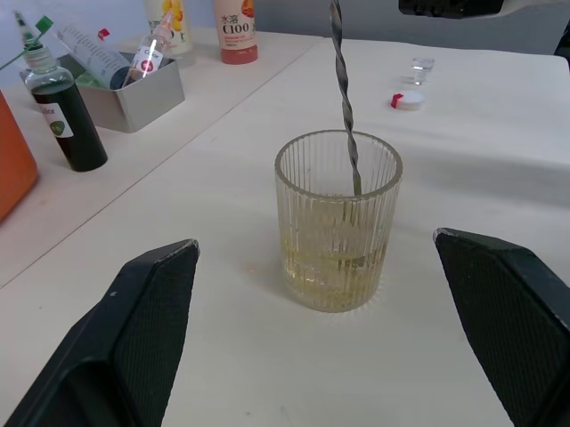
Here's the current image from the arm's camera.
Distance from camera to the point at (48, 208): does it exceed 5 inches? (yes/no)
Yes.
Depth comparison between the point at (172, 192) and the point at (284, 233): which is farther? Answer in a sentence.
The point at (172, 192) is farther.
Ranking the point at (20, 224) and the point at (166, 92) by distance from the camera, which comes out farther? Tell me briefly.
Looks like the point at (166, 92).
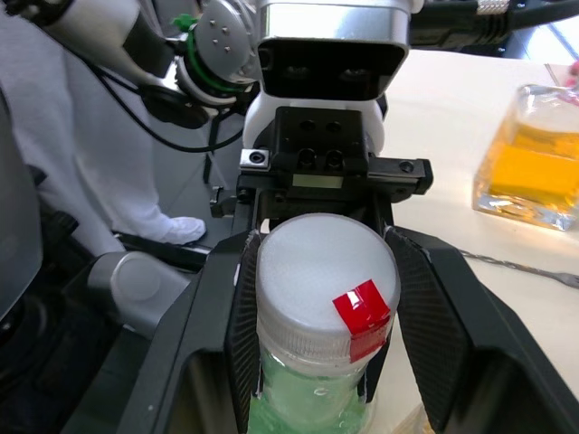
Distance from camera to the white cap near (326, 277): does it exceed 1.4 inches? (yes/no)
Yes.
Depth comparison between the point at (365, 235) and the point at (176, 336): which is farther? Answer in a sentence.
The point at (365, 235) is farther.
Ranking the point at (521, 143) and the point at (276, 146) by distance from the camera, which comes out farther? Tell me briefly.
Looks like the point at (521, 143).
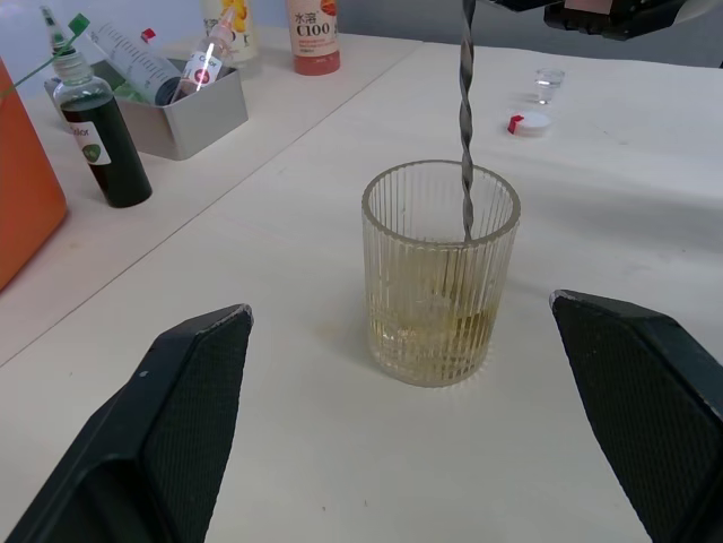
Distance from camera to the point at (32, 179): does it exceed 31 inches? (yes/no)
No.
Depth comparison between the loose cap near (528, 123) and the point at (250, 274): which is farther? Answer in a sentence.
The loose cap near (528, 123) is farther.
Ranking the point at (504, 213) and the point at (590, 173) by distance from the camera, which comes out farther? Tell me briefly.
Looks like the point at (590, 173).
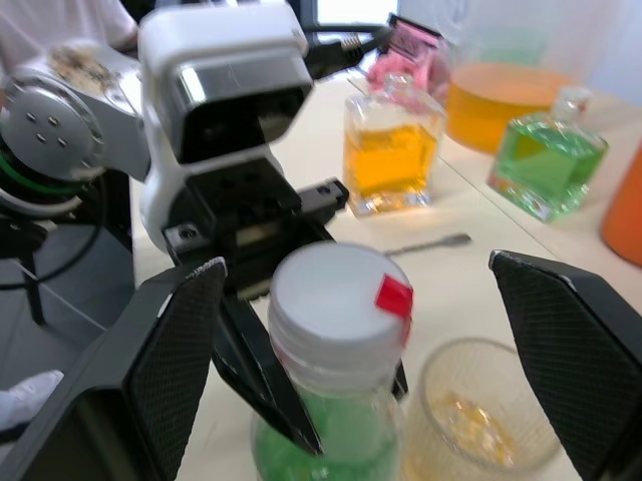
Distance from camera to the point at (315, 449): does it exceed 7.9 inches? (yes/no)
No.
Depth comparison between the point at (374, 389) and the point at (607, 147): which is farther? Answer in a sentence.
The point at (607, 147) is farther.
Ranking the point at (245, 181) and the point at (458, 97) by distance from the camera, which comes out farther? Tell me briefly.
Looks like the point at (458, 97).
